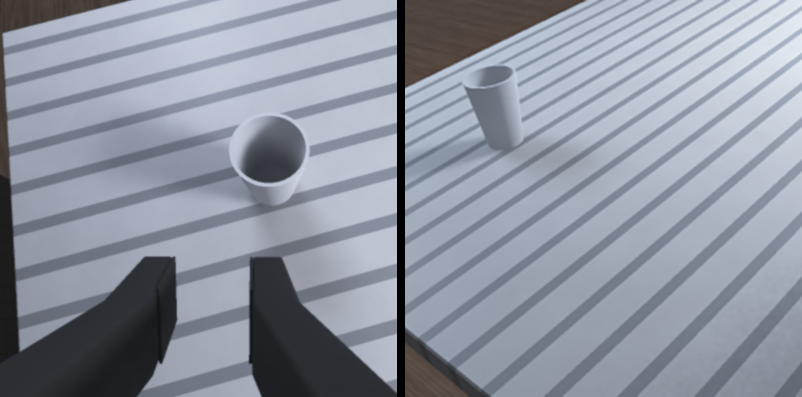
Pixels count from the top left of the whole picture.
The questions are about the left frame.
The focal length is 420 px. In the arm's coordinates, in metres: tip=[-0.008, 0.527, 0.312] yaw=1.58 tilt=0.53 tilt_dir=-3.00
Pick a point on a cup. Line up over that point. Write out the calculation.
Cup: at (270, 156)
Going straight down, the gripper lands at: (265, 315)
Gap right in the image ≈ 0.006 m
Gap up in the image ≈ 0.150 m
Image right, in the arm's axes = (cos(yaw), sin(yaw)) = (cos(1.58), sin(1.58)) = (-0.009, 1.000)
Image up, in the arm's axes = (-sin(yaw), cos(yaw)) = (-1.000, -0.009)
Move = gap right × image right + gap up × image up = 0.006 × (-0.009, 1.000) + 0.150 × (-1.000, -0.009) = (-0.150, 0.005) m
New position = tip + move = (-0.008, 0.527) + (-0.150, 0.005) = (-0.158, 0.532) m
Length of the move = √((-0.150)² + 0.005²) = 0.150 m
Already lined up (within 0.02 m)? 0.150 ≥ 0.02, so no
